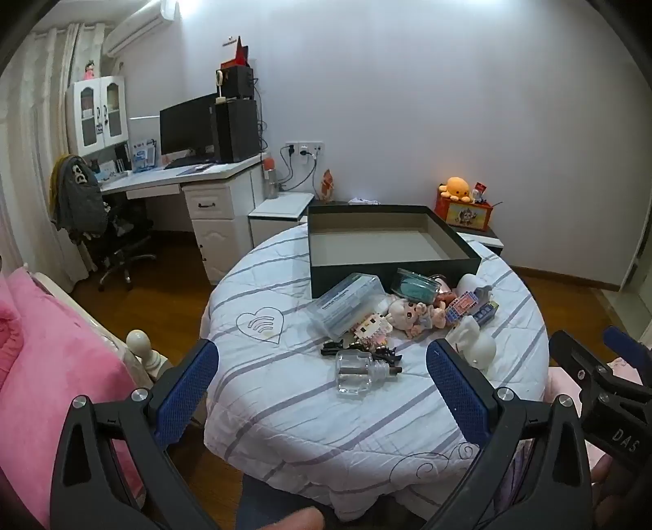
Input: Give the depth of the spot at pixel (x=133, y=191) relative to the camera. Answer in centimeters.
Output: 119.6
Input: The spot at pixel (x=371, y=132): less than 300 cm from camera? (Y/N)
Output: Y
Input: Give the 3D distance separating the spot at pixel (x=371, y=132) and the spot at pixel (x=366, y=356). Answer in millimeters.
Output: 1392
